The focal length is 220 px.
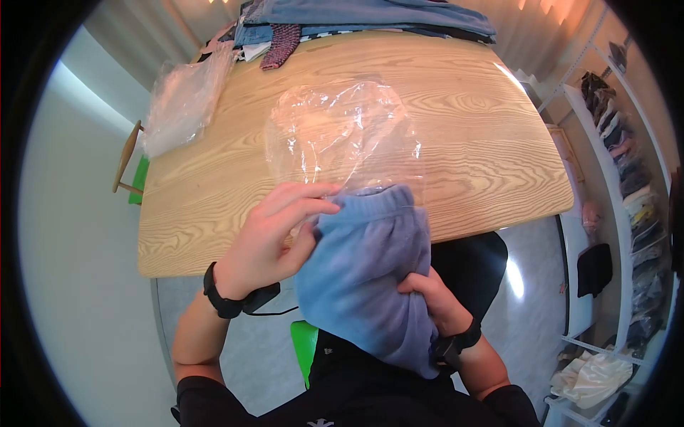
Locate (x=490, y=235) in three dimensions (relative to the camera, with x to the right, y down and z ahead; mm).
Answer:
(298, 30, 409)

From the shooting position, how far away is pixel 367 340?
272 mm

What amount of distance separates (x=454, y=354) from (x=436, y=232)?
0.691ft

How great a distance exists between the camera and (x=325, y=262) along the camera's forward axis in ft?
0.839

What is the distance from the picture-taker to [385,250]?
0.248 meters

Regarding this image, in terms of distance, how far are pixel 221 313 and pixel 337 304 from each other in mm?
144

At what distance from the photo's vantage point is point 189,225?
39.4cm

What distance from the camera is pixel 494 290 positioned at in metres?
0.409

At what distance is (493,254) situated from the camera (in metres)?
0.405

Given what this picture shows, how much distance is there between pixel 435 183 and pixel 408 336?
0.252 metres

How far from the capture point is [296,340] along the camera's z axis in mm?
624

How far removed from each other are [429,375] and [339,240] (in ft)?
0.840

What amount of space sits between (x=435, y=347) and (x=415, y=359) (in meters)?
0.047

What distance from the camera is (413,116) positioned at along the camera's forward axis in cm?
38.6

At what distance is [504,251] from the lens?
403mm

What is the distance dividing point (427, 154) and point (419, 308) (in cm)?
26.2

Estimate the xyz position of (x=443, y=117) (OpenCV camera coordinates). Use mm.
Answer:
(182, -214, 383)

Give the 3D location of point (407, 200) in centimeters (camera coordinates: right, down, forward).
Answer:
(6.3, -2.5, 24.8)
